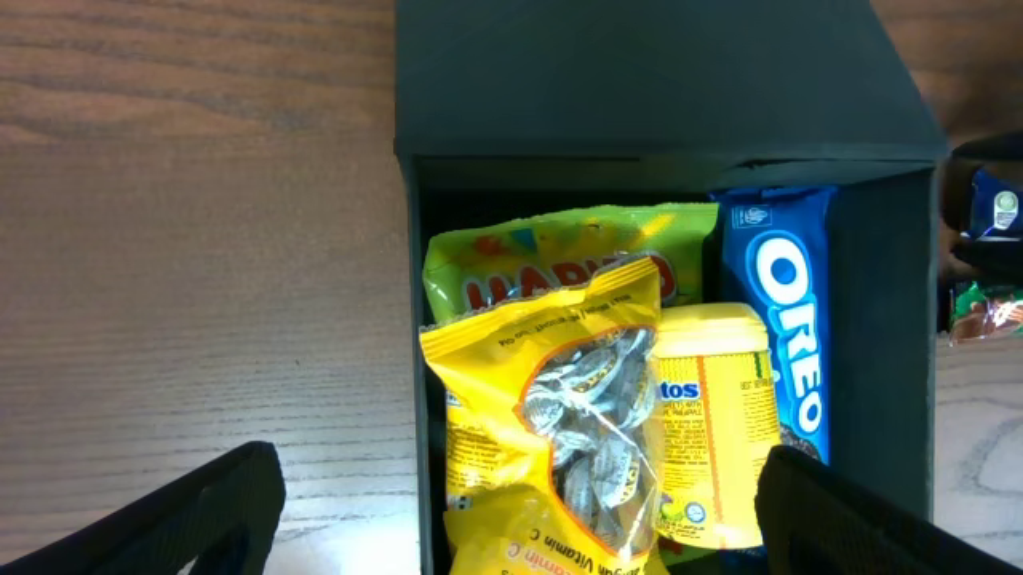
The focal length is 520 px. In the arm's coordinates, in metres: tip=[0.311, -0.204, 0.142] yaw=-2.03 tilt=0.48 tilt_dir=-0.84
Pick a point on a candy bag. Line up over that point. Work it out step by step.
Candy bag: pixel (550, 400)
Where the gripper would land: (478, 407)
Error right in the picture: about 0.022 m
Error up in the picture: about 0.001 m
Picture right, in the arm's axes = (cos(yaw), sin(yaw)) = (cos(-2.03), sin(-2.03)) = (-0.443, -0.896)
Picture up, in the arm's axes = (-sin(yaw), cos(yaw)) = (0.896, -0.443)
Move = error right * picture right + error up * picture up = 0.022 * (-0.443, -0.896) + 0.001 * (0.896, -0.443) = (-0.009, -0.020) m
Goal = tip + move = (0.311, -0.204) + (-0.009, -0.020) = (0.302, -0.224) m
Length of the move = sqrt((-0.009)^2 + (-0.020)^2) = 0.022 m
Lined up to begin with (within 0.02 m)? 0.022 >= 0.02, so no
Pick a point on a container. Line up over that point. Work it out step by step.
Container: pixel (640, 72)
Where the gripper would land: (478, 407)
Error right in the picture: about 0.057 m
Error up in the picture: about 0.106 m
Picture right, in the arm's axes = (cos(yaw), sin(yaw)) = (cos(-2.03), sin(-2.03)) = (-0.443, -0.896)
Picture up, in the arm's axes = (-sin(yaw), cos(yaw)) = (0.896, -0.443)
Move = error right * picture right + error up * picture up = 0.057 * (-0.443, -0.896) + 0.106 * (0.896, -0.443) = (0.070, -0.098) m
Goal = tip + move = (0.311, -0.204) + (0.070, -0.098) = (0.381, -0.302) m
Length of the move = sqrt(0.070^2 + (-0.098)^2) = 0.120 m
Lined up to begin with (within 0.02 m)? 0.120 >= 0.02, so no
